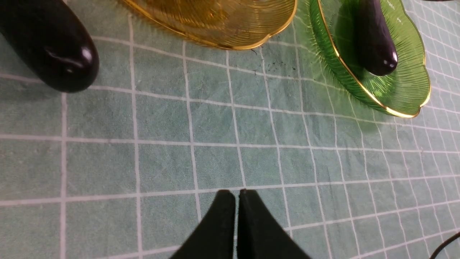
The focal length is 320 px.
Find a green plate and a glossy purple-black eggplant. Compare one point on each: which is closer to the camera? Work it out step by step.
Green plate: at (395, 92), depth ≈ 47.4 cm
Glossy purple-black eggplant: at (45, 33), depth ≈ 19.1 cm
Comparison: 19.1 < 47.4
Closer to the camera: glossy purple-black eggplant
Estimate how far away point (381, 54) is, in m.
0.433
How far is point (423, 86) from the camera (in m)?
0.477
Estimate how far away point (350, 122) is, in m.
0.399
